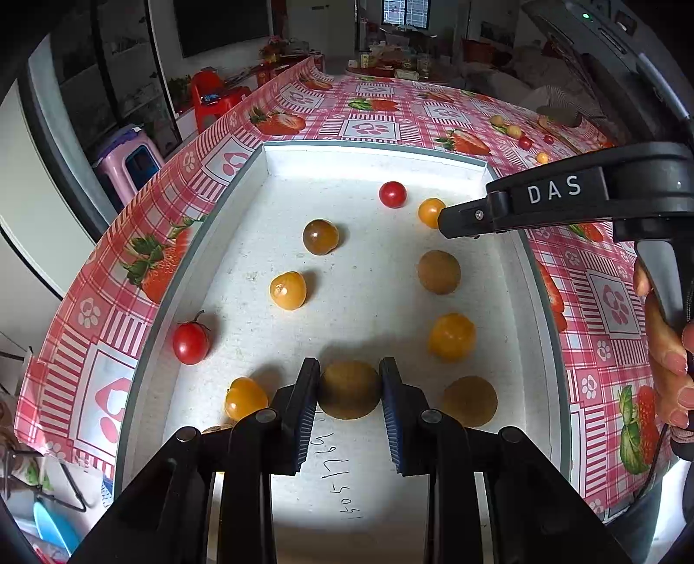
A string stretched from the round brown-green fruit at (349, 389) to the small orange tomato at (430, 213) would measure 5.3 in.
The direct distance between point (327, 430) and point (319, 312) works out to 2.6 in.
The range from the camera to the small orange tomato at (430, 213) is 7.0 in.
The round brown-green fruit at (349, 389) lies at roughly 4.0 in from the camera.
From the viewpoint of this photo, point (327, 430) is 4.6 in away.
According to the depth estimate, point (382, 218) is 7.6 in from the camera.
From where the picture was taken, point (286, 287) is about 5.5 in away.
